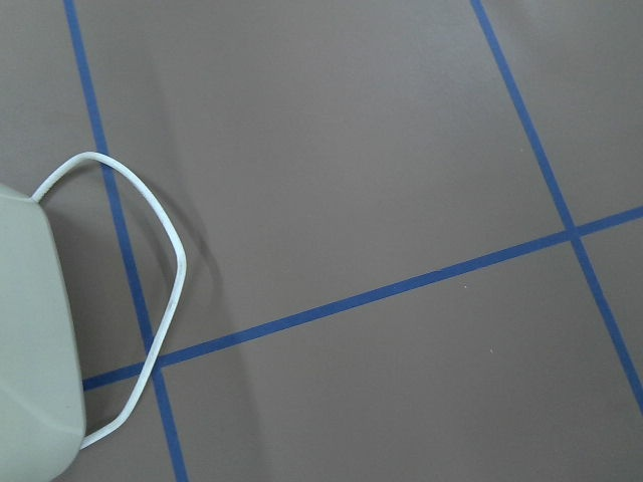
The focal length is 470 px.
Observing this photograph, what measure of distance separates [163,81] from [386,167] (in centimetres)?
23.4

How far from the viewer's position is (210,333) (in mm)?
416

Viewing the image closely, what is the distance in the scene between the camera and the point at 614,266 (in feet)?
1.42

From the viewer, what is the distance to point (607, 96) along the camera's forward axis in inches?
18.28

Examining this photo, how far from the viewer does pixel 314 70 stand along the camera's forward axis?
464mm

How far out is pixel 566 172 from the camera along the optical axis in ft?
1.48

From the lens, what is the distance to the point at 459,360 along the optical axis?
41.6cm

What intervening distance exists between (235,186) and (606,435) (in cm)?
40.0

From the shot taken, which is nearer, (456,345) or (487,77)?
(456,345)

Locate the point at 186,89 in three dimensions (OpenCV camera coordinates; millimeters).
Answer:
(-133, -150, 458)

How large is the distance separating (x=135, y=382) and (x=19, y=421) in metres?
0.12

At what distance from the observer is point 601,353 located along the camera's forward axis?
0.42 meters

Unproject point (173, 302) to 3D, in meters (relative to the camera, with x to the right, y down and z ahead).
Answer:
(-0.125, 0.051, 0.395)

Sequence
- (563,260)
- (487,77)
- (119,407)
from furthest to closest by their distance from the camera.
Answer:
(487,77)
(563,260)
(119,407)

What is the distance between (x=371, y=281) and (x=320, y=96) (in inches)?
7.40

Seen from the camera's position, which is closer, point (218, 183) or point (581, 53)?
point (218, 183)

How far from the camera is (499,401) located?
0.41 m

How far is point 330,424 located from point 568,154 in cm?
34.0

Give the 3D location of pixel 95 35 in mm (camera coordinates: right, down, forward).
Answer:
(-226, -208, 466)

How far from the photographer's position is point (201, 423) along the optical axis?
1.322 feet

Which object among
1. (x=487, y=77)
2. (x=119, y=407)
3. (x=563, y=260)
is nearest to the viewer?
(x=119, y=407)

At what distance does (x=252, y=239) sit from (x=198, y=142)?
0.359 ft

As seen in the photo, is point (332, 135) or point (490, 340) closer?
point (490, 340)
